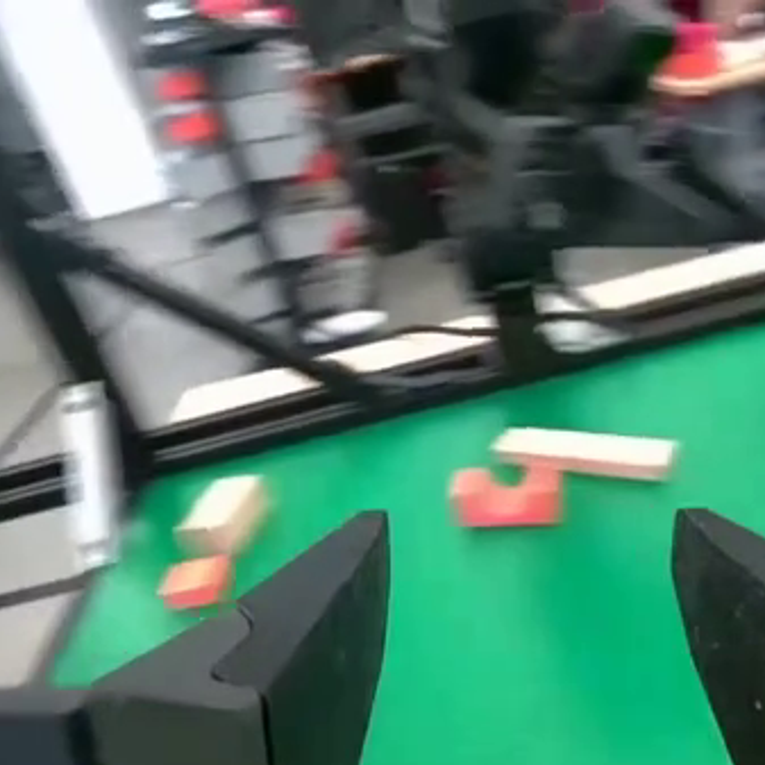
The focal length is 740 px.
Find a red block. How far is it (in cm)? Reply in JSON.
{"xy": [491, 507], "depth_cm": 47.8}
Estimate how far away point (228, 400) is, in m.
0.736
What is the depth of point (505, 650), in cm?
39.3
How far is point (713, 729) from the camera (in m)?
0.325
